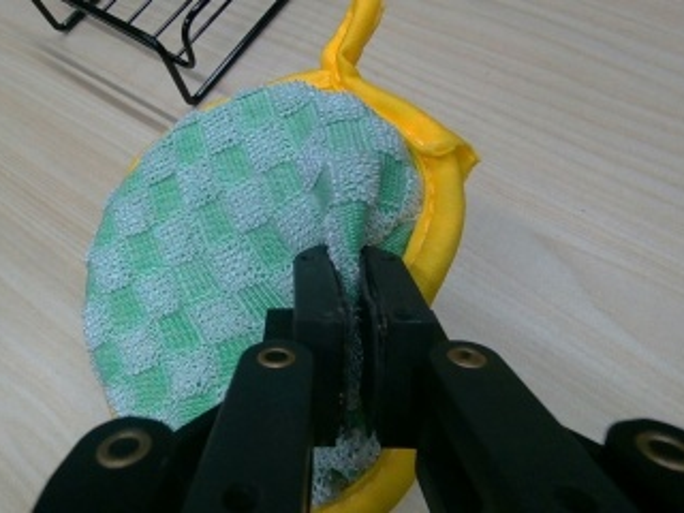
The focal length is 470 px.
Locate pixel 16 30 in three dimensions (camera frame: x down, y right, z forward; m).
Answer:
(-0.140, -0.202, 0.270)

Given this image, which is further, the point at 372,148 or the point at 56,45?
the point at 56,45

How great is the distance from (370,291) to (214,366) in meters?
0.047

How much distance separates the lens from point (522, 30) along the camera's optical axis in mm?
248

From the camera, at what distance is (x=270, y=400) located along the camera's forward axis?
6.1cm

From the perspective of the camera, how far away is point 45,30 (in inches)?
10.55

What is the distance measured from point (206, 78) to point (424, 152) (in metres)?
0.164

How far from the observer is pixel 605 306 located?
197 millimetres

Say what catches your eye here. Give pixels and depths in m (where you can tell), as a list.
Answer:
- round pot holder (225, 257): 0.122 m
- black wire rack (161, 28)

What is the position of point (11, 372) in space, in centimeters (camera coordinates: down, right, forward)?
(5.3, -14.9, 19.7)

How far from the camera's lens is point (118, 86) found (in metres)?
0.250

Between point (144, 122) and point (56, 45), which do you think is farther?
point (56, 45)

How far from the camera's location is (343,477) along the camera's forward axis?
0.095 meters

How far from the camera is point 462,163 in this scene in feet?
0.472

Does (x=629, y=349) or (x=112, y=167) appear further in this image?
(x=112, y=167)

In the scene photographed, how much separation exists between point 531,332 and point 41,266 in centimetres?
22.5

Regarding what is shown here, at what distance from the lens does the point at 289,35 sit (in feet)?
0.840

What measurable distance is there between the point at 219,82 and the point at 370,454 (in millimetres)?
216
